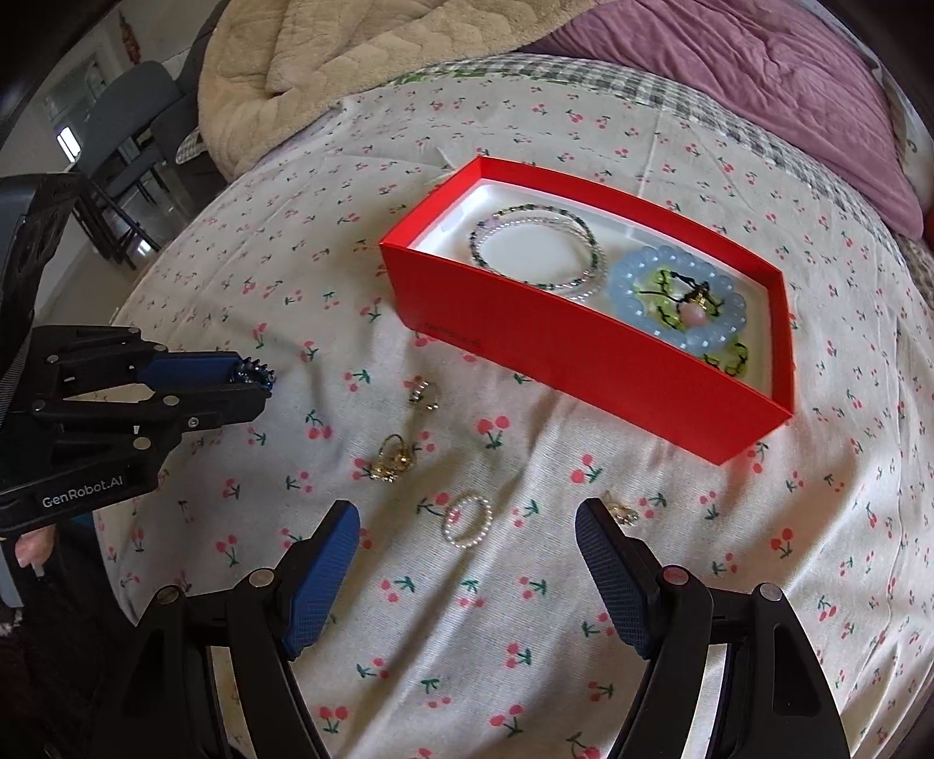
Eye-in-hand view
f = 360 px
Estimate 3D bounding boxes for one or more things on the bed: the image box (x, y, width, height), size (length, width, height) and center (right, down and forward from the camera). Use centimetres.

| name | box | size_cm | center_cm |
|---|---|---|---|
| red box | [380, 157, 414, 308] | [19.1, 10.3, 5.3] | [6.7, -4.3, 15.7] |

